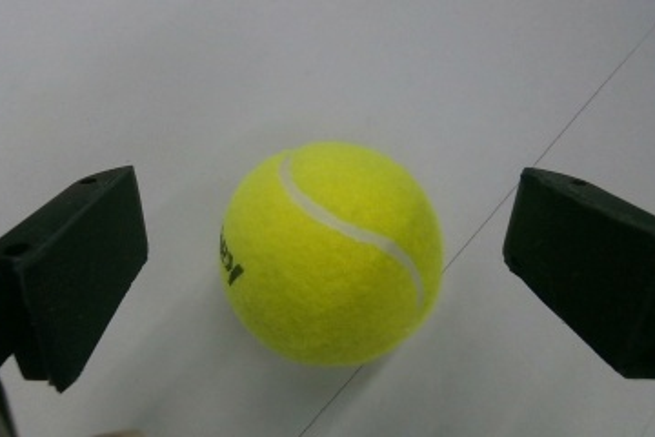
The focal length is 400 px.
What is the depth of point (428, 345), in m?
0.147
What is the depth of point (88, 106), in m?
0.160
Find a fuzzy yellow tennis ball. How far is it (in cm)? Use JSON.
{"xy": [330, 241], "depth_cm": 8.7}
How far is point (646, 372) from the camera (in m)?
0.066
